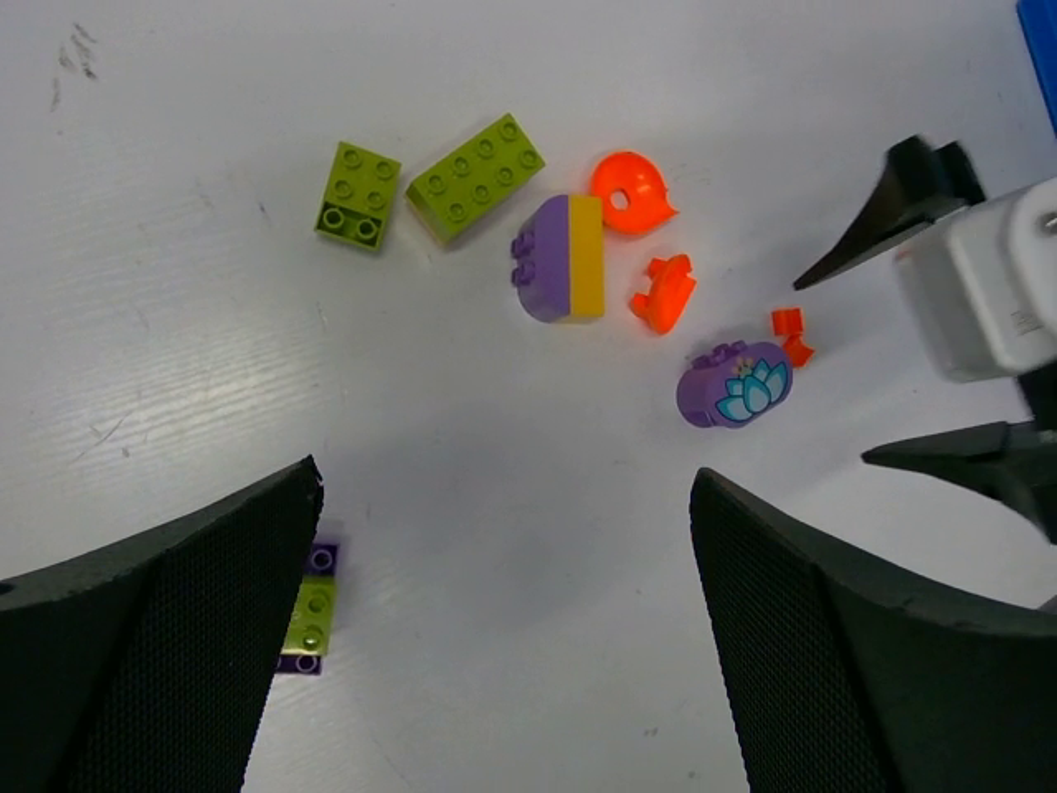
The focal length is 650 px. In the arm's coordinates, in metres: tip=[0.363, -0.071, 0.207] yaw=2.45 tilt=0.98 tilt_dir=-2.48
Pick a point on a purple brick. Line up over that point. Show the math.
Purple brick: at (540, 243)
Going straight down, the gripper lands at: (404, 457)
Gap right in the picture ≈ 0.064 m
Gap up in the picture ≈ 0.111 m
Picture right, in the arm's axes = (cos(yaw), sin(yaw)) = (cos(2.45), sin(2.45)) = (-0.770, 0.638)
Picture up, in the arm's axes = (-sin(yaw), cos(yaw)) = (-0.638, -0.770)
Move = gap right · picture right + gap up · picture up = 0.064 · (-0.770, 0.638) + 0.111 · (-0.638, -0.770) = (-0.120, -0.045) m
Target = tip + move = (0.363, -0.071) + (-0.120, -0.045) = (0.243, -0.116) m
Length of the move = √((-0.120)² + (-0.045)²) = 0.128 m
Lined up to begin with (within 0.02 m)? 0.128 ≥ 0.02, so no
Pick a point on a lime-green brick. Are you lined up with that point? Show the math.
Lime-green brick: at (497, 161)
Going straight down, the gripper lands at: (404, 457)
Gap right in the picture ≈ 0.038 m
Gap up in the picture ≈ 0.147 m
Picture right, in the arm's axes = (cos(yaw), sin(yaw)) = (cos(2.45), sin(2.45)) = (-0.770, 0.638)
Picture up, in the arm's axes = (-sin(yaw), cos(yaw)) = (-0.638, -0.770)
Move = gap right · picture right + gap up · picture up = 0.038 · (-0.770, 0.638) + 0.147 · (-0.638, -0.770) = (-0.123, -0.089) m
Target = tip + move = (0.363, -0.071) + (-0.123, -0.089) = (0.240, -0.160) m
Length of the move = √((-0.123)² + (-0.089)²) = 0.152 m
Lined up (within 0.02 m)? 0.152 ≥ 0.02, so no
